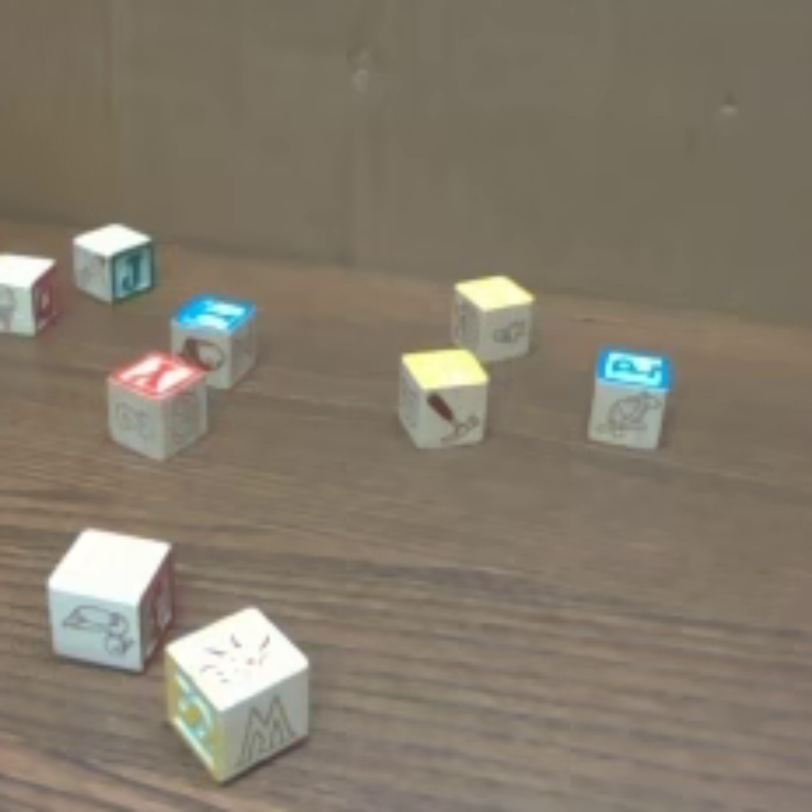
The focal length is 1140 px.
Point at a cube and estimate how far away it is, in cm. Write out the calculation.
Pixel: (243, 719)
Opposite edges: (173, 726), (302, 656)
Size in pixels = √((302 - 173)² + (726 - 656)²) = 147 px
Physical size ≈ 4.2 cm
Depth = focal length · physical size / size in pixels = 1140 · 4.2 / 147 = 32.6 cm
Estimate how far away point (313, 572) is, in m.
0.405
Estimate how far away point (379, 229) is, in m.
0.645
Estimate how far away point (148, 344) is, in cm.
56.0
